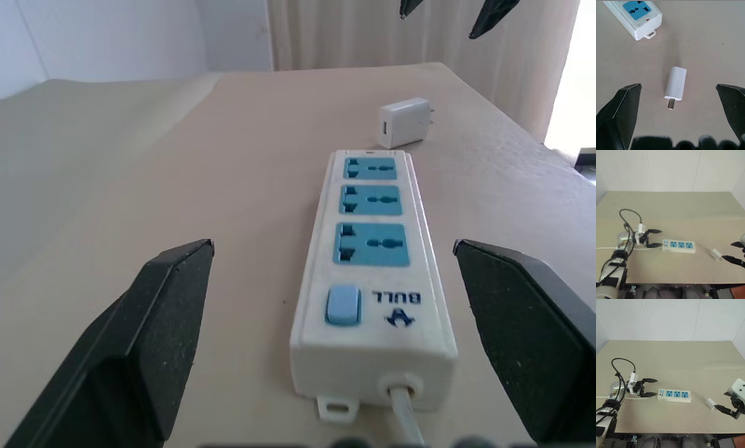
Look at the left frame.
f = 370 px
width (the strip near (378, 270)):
2.1 inches
